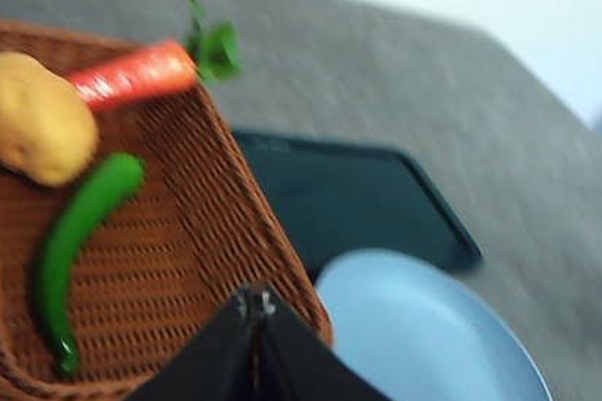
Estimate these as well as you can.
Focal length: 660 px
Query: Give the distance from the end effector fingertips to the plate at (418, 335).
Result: 407 mm
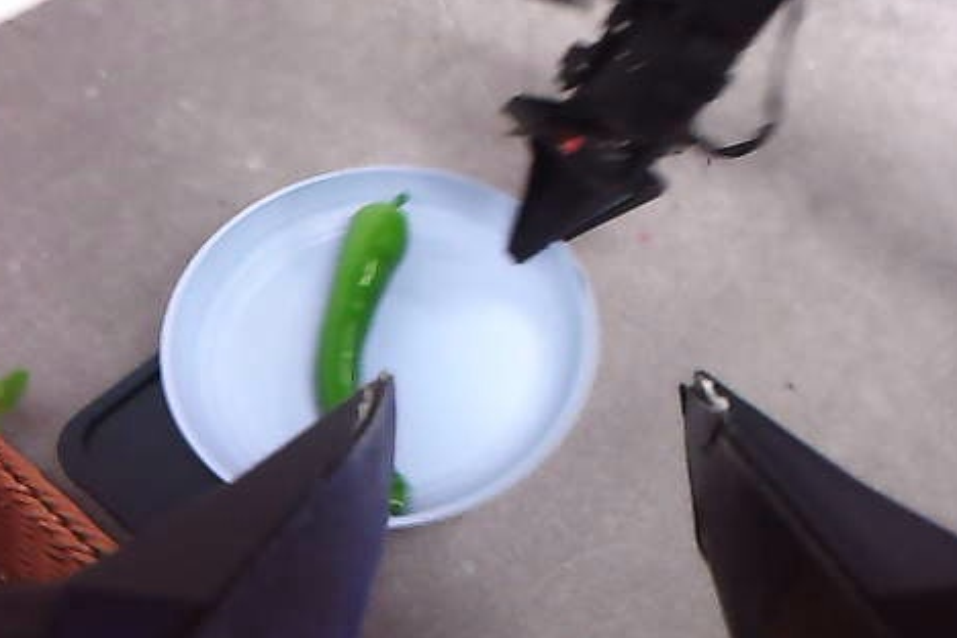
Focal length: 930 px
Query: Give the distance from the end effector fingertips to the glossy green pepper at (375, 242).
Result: 411 mm
